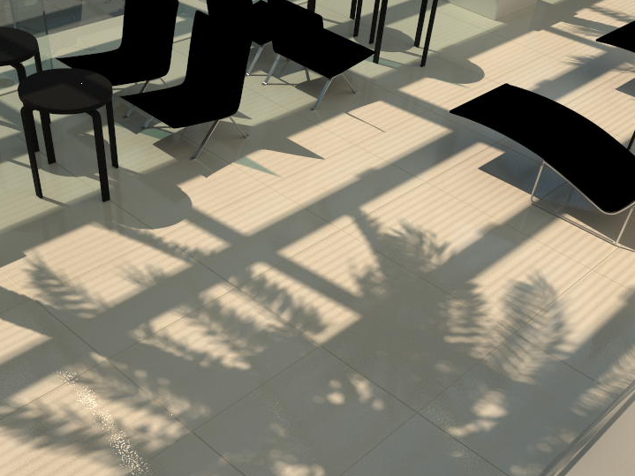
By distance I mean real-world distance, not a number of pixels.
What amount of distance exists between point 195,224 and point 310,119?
2.09 m

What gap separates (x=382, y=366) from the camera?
16.5ft

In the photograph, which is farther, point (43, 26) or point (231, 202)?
point (43, 26)

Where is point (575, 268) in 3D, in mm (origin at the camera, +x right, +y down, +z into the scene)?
(2016, 248, 6158)

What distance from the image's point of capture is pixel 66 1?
25.3ft

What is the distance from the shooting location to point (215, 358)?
4.94 metres

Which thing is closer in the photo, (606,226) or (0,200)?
(0,200)

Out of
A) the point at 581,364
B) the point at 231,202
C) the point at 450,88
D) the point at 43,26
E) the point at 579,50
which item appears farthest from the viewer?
the point at 579,50

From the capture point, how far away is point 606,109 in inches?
338

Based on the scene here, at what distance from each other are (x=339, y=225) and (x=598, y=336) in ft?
7.06

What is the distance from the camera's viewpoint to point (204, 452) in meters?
4.28

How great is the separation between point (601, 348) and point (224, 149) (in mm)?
3647

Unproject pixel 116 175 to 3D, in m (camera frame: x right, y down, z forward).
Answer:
(-1.67, -0.50, 6.63)

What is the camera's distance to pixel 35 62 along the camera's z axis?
22.8ft

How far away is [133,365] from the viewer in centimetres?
481

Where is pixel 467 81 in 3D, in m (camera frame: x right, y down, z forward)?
(1.60, -1.62, 8.82)

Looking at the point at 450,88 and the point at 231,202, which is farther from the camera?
the point at 450,88

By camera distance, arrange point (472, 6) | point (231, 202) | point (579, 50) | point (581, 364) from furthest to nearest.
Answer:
point (472, 6) > point (579, 50) > point (231, 202) > point (581, 364)

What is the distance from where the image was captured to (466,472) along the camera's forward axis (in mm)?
4349

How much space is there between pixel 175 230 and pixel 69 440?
86.6 inches

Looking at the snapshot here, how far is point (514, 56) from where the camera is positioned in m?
9.50

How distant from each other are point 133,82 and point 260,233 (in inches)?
85.0

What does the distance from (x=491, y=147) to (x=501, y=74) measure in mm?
1696
